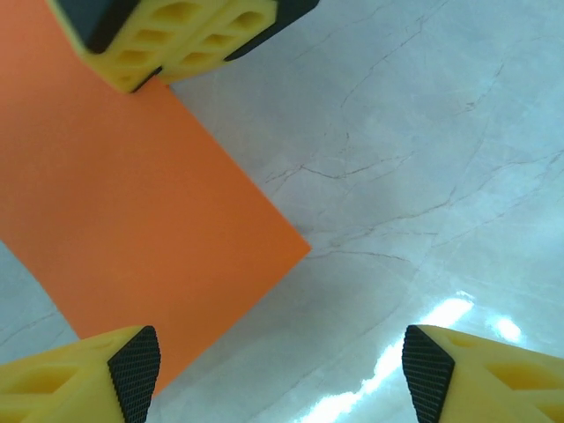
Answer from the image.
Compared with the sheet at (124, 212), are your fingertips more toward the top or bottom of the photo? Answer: bottom
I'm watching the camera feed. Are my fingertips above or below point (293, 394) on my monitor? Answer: above
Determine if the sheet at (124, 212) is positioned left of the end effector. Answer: yes
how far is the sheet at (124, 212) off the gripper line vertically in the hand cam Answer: 1.7 centimeters up
